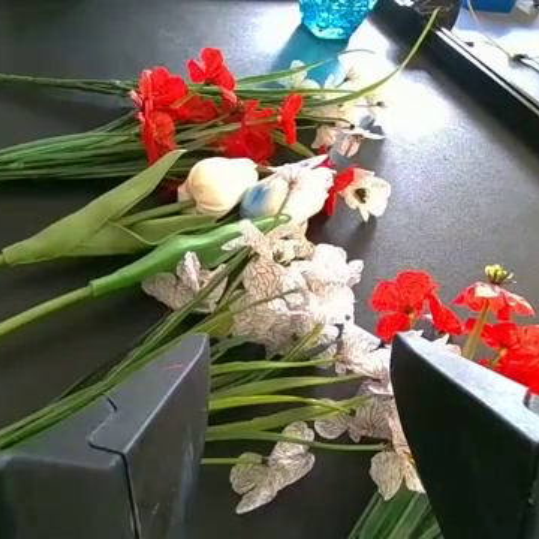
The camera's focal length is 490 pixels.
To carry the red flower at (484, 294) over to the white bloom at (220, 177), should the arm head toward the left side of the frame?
Yes
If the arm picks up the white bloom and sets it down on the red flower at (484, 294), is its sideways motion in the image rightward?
Yes
